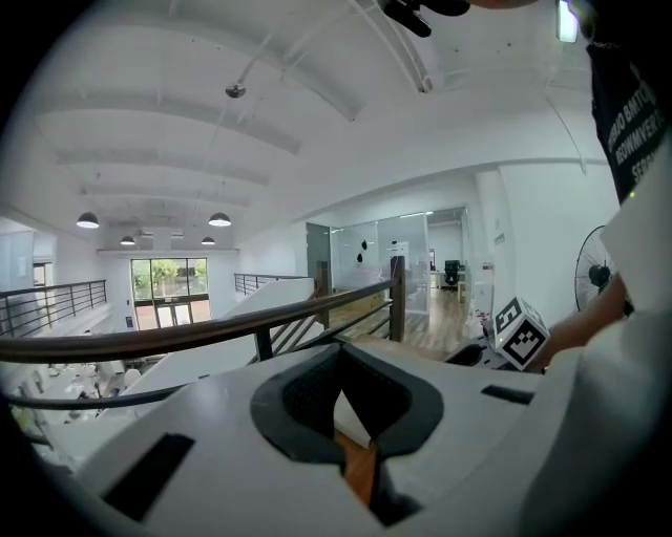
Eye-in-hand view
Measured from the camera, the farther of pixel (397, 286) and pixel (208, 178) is pixel (208, 178).
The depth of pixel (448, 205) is 10.0 ft.
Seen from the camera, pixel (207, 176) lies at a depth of 10.3 ft.
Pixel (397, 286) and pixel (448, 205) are 8.8 ft apart.
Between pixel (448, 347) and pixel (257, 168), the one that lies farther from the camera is pixel (257, 168).
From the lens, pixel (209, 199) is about 13.3 ft away.
